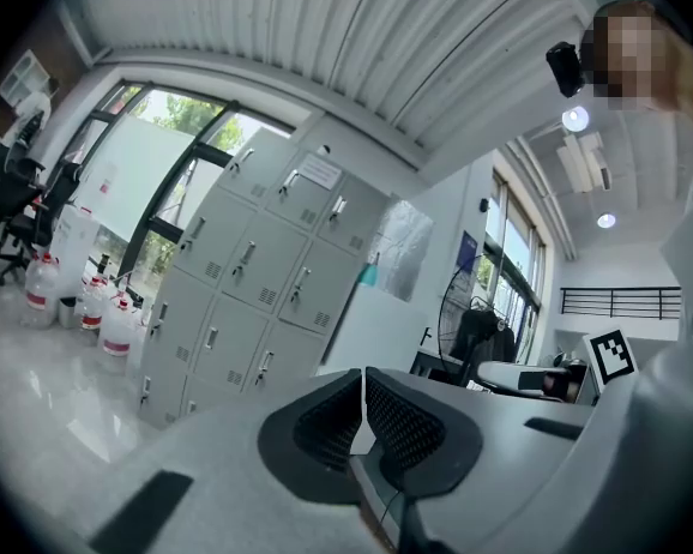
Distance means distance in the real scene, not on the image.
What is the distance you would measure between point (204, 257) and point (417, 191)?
1.875m

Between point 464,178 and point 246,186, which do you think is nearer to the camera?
point 246,186

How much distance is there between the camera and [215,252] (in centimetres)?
77.3

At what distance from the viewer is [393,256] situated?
45.15 inches

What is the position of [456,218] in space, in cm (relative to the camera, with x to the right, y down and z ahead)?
(127.1, -68.8, 186.4)

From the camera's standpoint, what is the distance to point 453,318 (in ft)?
5.759

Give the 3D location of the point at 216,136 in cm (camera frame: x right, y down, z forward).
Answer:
(-138.0, -147.3, 141.4)

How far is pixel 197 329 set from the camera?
2.396 ft

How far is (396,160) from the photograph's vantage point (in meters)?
1.643

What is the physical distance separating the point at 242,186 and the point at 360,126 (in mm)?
1355

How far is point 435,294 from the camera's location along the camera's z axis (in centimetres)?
171.1

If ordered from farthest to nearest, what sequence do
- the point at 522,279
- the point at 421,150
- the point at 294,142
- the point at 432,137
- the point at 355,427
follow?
the point at 522,279 > the point at 421,150 > the point at 432,137 > the point at 294,142 > the point at 355,427

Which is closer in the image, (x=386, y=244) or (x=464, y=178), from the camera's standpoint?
(x=386, y=244)

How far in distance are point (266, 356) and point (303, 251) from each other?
560 millimetres

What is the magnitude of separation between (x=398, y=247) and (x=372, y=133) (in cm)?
126.3

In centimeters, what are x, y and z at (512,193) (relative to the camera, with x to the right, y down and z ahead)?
(382.2, -197.9, 306.6)

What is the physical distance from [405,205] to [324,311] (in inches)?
35.57

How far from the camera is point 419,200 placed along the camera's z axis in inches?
66.88

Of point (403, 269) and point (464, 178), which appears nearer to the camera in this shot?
point (403, 269)

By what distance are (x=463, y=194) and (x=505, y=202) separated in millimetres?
2041

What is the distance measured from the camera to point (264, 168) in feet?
2.793

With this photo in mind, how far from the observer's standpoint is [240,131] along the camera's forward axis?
1494mm

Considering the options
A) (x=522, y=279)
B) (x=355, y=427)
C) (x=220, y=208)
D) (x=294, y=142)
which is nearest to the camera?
(x=355, y=427)
